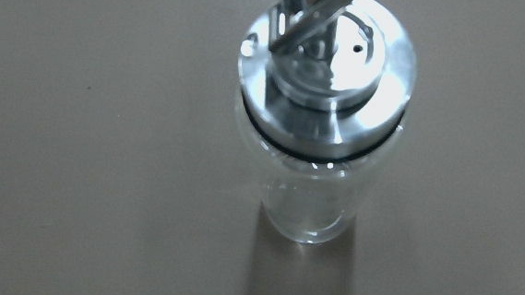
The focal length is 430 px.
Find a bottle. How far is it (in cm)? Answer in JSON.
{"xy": [327, 59], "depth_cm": 11.3}
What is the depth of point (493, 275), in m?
0.255
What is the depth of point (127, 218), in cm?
26.4
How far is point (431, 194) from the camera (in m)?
0.273
